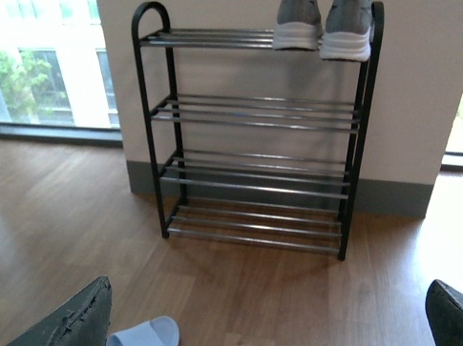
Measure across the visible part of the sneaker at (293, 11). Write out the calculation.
True span ≈ 7.1 cm
Opposite edges: (279, 9), (319, 15)
Span in the image = √((319 − 279)² + (15 − 9)²) = 40 px
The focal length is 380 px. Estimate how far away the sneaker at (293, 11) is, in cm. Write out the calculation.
Distance from the camera = focal length × true span / span in the image = 380 × 7.1 / 40 = 67.5 cm
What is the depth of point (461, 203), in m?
1.140
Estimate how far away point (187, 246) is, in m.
0.962
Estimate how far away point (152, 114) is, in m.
0.893
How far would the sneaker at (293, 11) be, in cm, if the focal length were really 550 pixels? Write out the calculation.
Distance from the camera = focal length × true span / span in the image = 550 × 7.1 / 40 = 97.6 cm
